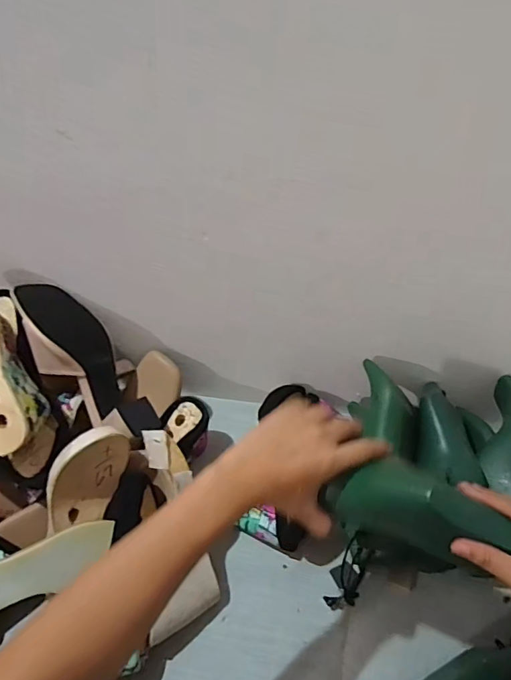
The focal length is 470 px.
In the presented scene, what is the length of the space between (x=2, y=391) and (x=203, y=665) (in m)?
0.380

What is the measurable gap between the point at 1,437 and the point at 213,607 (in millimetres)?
310

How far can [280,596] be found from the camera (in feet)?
1.724

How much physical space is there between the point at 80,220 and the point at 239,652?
0.547 m

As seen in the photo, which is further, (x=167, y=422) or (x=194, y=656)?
(x=167, y=422)

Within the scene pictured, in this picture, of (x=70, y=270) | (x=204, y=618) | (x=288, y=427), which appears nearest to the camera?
(x=288, y=427)

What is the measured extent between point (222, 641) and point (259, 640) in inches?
1.72

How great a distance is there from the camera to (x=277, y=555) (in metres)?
0.571

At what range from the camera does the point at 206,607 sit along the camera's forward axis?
1.658ft

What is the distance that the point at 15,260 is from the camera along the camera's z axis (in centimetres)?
65.3

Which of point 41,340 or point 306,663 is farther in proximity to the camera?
point 41,340

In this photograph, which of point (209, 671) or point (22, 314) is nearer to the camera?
point (209, 671)

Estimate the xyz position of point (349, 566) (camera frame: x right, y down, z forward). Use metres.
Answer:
(0.116, 0.282, 0.526)

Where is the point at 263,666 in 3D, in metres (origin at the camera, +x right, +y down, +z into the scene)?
(0.009, 0.374, 0.475)

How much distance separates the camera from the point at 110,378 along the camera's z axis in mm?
649

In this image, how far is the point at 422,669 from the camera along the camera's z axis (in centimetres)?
44.9

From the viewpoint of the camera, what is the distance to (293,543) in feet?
1.811

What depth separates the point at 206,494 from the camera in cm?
33.9

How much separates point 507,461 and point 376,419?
0.525 feet

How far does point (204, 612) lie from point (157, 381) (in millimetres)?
312

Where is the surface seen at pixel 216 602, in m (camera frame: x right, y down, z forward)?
(-0.045, 0.316, 0.516)

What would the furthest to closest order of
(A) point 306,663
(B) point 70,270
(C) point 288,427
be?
(B) point 70,270 → (A) point 306,663 → (C) point 288,427

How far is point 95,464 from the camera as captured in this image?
557mm
